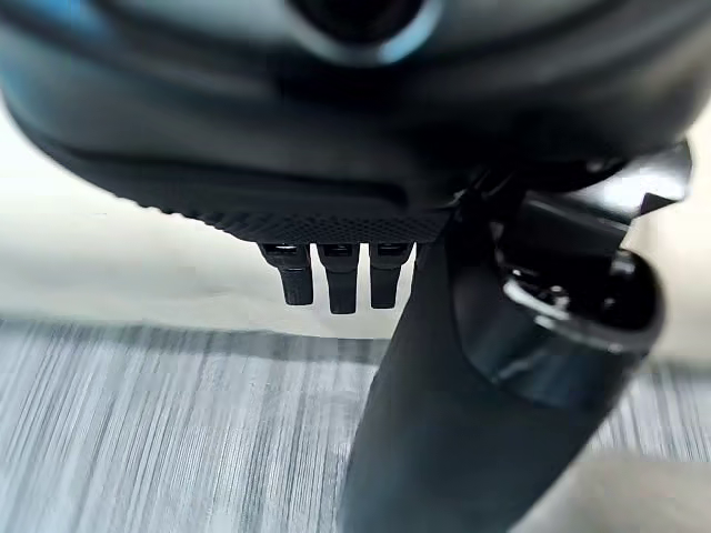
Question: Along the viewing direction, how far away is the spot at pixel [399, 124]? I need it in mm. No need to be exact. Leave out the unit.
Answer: 52

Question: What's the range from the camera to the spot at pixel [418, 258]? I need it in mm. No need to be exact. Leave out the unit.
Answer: 105

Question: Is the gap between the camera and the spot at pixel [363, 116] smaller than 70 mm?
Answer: yep

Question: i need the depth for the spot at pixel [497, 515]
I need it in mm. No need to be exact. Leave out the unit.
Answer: 75

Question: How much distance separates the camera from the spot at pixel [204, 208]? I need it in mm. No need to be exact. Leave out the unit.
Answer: 72

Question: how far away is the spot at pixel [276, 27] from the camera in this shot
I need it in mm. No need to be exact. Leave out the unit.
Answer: 41

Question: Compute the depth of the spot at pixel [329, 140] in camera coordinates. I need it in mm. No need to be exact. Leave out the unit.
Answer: 55

